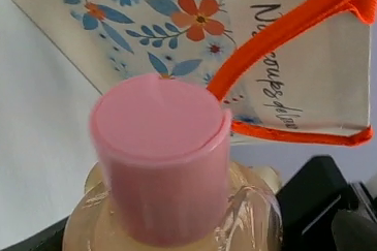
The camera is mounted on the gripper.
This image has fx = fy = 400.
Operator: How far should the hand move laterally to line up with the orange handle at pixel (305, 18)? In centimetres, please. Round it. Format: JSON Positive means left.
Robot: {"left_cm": -5}
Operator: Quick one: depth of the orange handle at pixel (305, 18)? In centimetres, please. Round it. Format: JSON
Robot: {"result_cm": 26}
